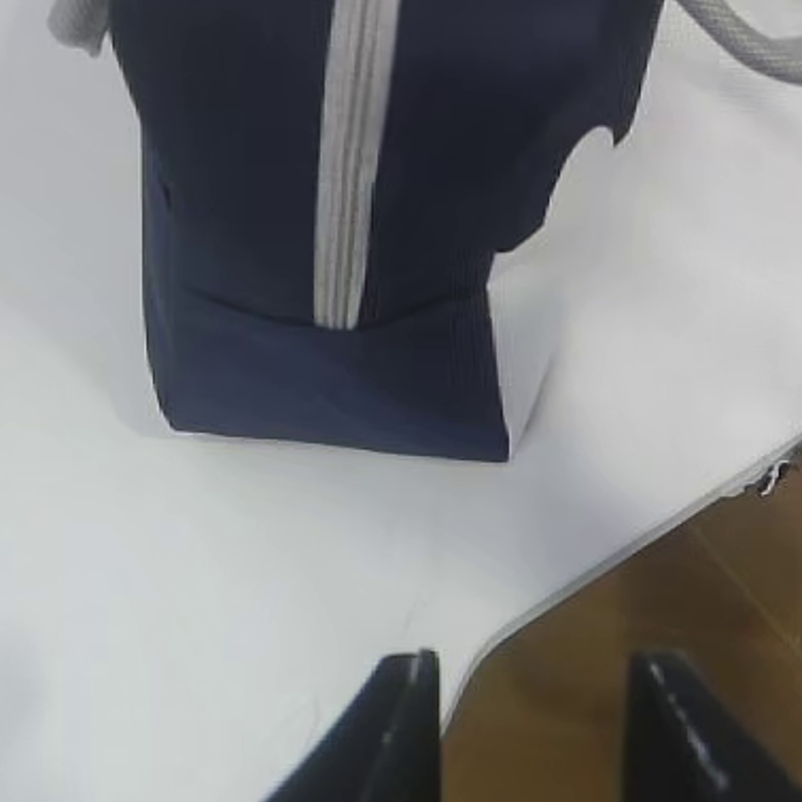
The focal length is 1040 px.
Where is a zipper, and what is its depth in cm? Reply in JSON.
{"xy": [361, 41], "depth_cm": 24.9}
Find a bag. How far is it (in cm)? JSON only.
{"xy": [357, 138], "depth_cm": 26.4}
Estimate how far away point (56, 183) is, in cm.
47.7
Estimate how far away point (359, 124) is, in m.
0.26
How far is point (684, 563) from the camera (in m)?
1.30
